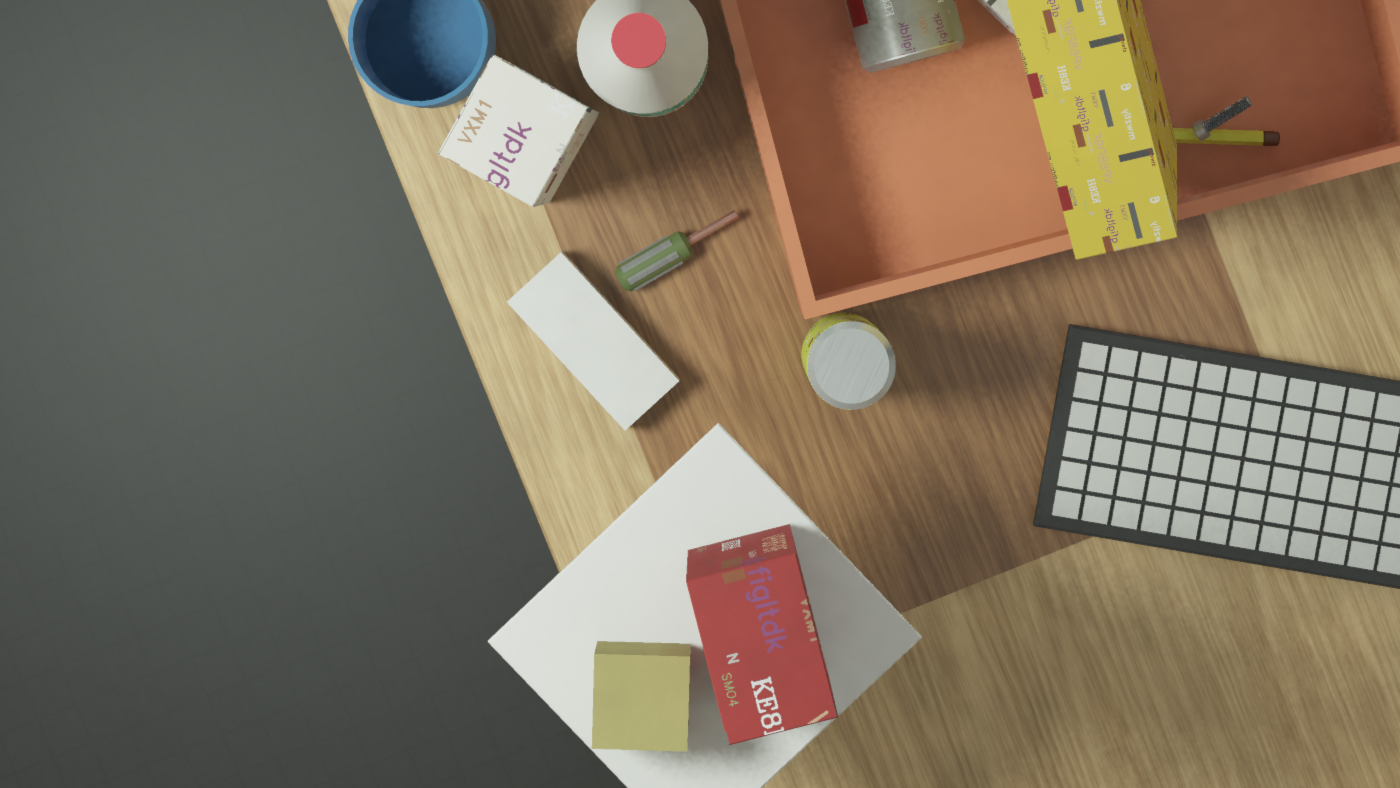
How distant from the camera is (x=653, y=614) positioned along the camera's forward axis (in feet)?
6.79

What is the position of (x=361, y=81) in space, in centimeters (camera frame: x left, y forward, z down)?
(21.4, 223.0, -19.8)

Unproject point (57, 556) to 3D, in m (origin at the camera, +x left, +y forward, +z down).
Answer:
(0.583, 3.198, 0.147)

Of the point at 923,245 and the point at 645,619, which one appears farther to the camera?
the point at 923,245

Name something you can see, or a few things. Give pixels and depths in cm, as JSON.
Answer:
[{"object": "box", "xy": [759, 635], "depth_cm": 191.0}]

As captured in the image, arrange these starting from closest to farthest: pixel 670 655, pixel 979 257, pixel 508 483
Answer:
1. pixel 670 655
2. pixel 979 257
3. pixel 508 483

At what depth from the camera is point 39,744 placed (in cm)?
321.0

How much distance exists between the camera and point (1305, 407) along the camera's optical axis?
222.6 centimetres

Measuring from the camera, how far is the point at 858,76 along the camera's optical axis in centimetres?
222.4

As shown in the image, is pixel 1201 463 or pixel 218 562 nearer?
pixel 1201 463

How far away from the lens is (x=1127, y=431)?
7.308ft

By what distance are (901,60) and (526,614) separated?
414mm

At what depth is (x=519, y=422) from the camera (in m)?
2.24

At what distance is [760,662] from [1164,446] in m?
0.43

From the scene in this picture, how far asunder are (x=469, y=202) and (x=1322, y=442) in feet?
1.84

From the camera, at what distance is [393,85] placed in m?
2.23

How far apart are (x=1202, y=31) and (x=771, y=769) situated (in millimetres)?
547

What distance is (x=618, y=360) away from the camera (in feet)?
7.26
